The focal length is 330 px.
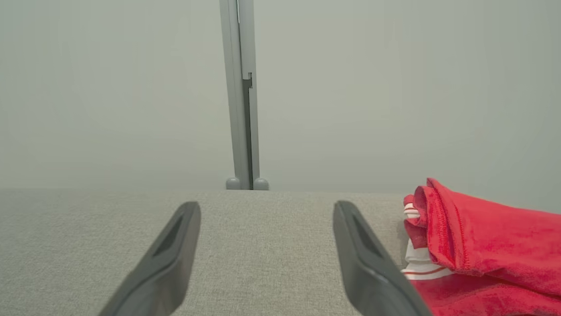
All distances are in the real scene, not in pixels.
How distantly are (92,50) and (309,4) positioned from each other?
0.51 metres

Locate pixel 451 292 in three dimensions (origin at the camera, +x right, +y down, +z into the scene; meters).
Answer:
(0.143, 0.114, 0.278)

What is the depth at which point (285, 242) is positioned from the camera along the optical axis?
379 millimetres

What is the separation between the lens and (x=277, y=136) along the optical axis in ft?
2.69

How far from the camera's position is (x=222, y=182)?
880 mm

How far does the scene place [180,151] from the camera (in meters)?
0.85

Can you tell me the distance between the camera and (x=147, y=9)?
73.2 cm

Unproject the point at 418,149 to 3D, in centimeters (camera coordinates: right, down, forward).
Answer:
(32.1, -1.9, 79.9)

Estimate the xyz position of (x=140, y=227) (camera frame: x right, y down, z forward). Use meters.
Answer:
(-0.180, 0.089, 0.407)

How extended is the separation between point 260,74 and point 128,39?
0.32 meters

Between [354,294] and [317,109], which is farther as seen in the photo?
[317,109]

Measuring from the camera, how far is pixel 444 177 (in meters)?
0.81

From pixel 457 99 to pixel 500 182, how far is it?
0.24m

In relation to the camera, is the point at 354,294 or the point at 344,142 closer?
the point at 354,294

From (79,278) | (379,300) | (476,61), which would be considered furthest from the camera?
(476,61)

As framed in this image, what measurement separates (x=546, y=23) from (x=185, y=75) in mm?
760

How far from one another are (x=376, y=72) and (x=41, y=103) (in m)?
0.84

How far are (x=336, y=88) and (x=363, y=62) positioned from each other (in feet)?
0.25

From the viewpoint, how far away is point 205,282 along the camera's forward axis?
1.025 ft

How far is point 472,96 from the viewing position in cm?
74.6

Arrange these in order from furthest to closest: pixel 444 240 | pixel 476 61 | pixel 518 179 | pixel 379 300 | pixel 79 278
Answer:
pixel 518 179 → pixel 476 61 → pixel 79 278 → pixel 444 240 → pixel 379 300

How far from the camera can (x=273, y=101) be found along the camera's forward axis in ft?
2.58

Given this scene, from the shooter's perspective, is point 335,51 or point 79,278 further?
point 335,51
